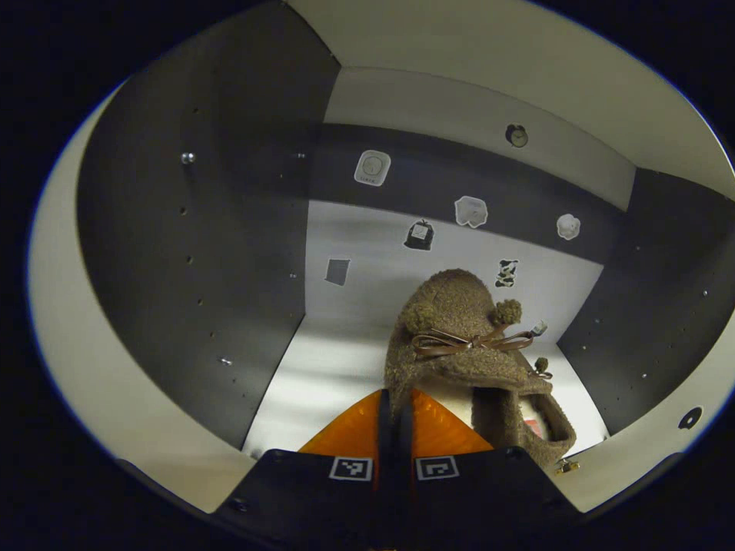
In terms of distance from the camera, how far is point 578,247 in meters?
0.290

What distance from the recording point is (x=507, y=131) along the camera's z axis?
0.736ft

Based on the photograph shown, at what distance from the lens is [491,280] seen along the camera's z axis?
339 millimetres

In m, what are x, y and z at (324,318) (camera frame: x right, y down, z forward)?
(-0.075, 0.082, 0.407)

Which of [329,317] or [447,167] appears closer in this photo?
[447,167]

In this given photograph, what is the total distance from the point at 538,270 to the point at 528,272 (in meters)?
0.020

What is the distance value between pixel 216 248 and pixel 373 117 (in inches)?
9.54

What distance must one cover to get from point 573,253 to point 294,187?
424 millimetres

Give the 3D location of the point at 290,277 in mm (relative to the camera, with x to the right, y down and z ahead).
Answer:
(-100, 2, 305)

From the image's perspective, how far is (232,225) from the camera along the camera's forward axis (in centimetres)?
15.6

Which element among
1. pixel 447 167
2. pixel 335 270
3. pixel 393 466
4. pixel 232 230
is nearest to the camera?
pixel 393 466

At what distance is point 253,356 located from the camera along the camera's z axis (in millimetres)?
221

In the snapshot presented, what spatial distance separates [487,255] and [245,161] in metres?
0.319

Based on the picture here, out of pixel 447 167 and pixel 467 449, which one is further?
pixel 447 167

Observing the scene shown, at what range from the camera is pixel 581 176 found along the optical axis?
0.756 ft

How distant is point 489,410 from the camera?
0.120 metres

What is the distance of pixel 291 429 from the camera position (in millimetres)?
220

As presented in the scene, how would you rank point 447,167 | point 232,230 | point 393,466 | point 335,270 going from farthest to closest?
point 335,270 → point 447,167 → point 232,230 → point 393,466

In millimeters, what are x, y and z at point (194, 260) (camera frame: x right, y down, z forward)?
(-105, -11, 121)

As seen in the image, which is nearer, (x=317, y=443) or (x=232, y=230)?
(x=317, y=443)

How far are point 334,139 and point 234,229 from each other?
0.190 meters

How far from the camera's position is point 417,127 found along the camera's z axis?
0.242m

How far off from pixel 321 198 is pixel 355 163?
0.221ft
